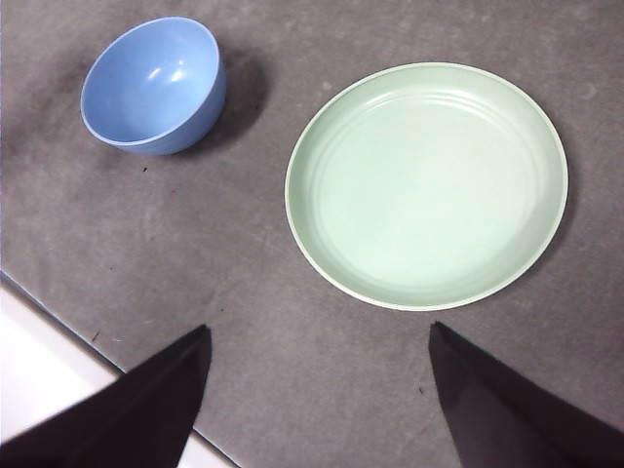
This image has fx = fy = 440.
Prompt: The empty plate at column 426, row 182 is fixed in place; which horizontal direction should the bowl at column 155, row 84 be shifted to reach it?
Response: Right

Prompt: In the image, is the bowl at column 155, row 84 up or down from the empty plate at column 426, row 182?
Response: Up

Prompt: Does moving the gripper forward 20 centimeters result in the fingertips passing the bowl at column 155, row 84? (yes/no)
Response: No

